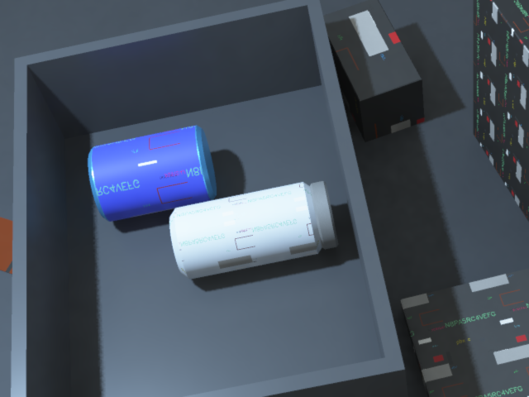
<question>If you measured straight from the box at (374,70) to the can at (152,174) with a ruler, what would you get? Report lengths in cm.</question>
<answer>Straight line: 23.4 cm.</answer>
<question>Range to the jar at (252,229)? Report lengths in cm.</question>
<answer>Looks like 93.3 cm.</answer>
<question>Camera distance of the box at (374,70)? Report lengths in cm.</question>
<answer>I'd estimate 101.2 cm.</answer>
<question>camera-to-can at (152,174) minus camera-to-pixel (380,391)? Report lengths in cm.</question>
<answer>By about 18.1 cm.</answer>
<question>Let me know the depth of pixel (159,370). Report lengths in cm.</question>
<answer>Approximately 93.8 cm.</answer>
